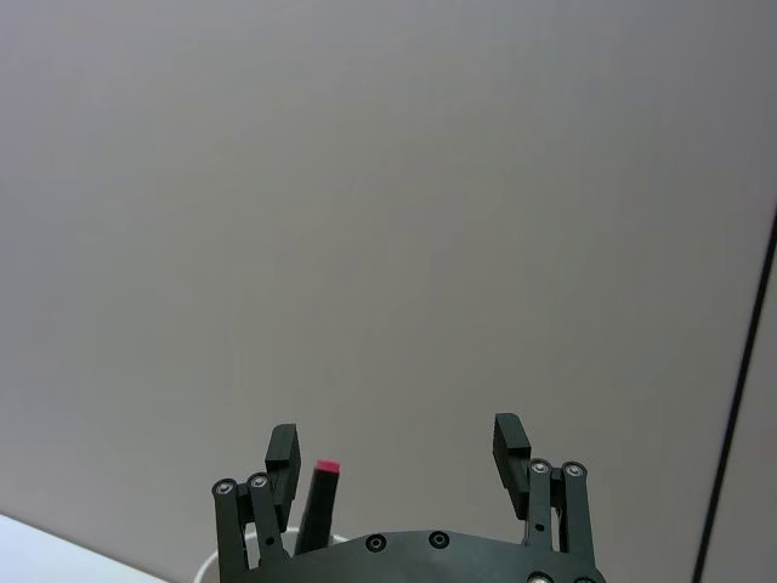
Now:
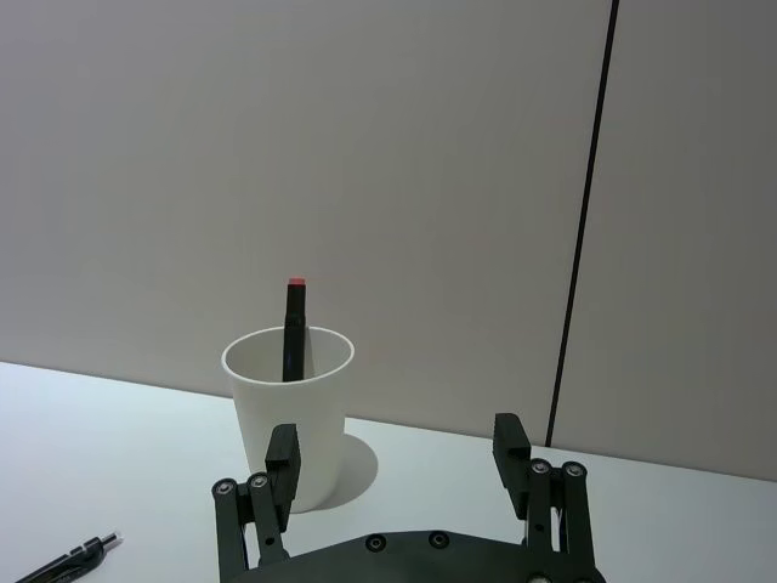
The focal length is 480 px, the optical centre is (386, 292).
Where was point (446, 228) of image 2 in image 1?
[538, 423]
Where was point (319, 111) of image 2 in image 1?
[395, 250]
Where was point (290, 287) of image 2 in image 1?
[319, 473]
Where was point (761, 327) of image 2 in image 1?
out of view
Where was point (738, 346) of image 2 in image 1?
out of view
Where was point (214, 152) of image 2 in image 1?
[255, 277]
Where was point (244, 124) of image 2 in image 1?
[299, 251]
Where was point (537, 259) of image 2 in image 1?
[665, 488]
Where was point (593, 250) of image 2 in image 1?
[752, 492]
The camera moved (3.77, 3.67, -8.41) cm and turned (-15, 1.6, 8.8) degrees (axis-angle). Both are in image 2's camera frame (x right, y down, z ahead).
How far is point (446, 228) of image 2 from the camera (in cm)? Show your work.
Same point in image 1: (538, 423)
Lens distortion: small
Without the rotation = (538, 423) rotated by (15, -1.6, -8.8) degrees = (527, 272)
Shift in x = 527 - 446 = 81 px
Pixels from centre = 527 - 386 = 141 px
Depth = (focal length × move right - pixels from centre × move ahead) / shift = (480 × 3.77 - 141 × (-8.41)) / 81 = (1809.6 - (-1185.81)) / 81 = 2995.41 / 81 = 37.0 cm
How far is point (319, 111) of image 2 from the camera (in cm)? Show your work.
Same point in image 1: (395, 250)
Lens distortion: small
Without the rotation = (395, 250) rotated by (15, -1.6, -8.8) degrees = (365, 118)
Shift in x = 365 - 319 = 46 px
Pixels from centre = 365 - 386 = -21 px
Depth = (focal length × move right - pixels from centre × move ahead) / shift = (480 × 3.77 - (-21) × (-8.41)) / 46 = (1809.6 - 176.61) / 46 = 1632.99 / 46 = 35.5 cm
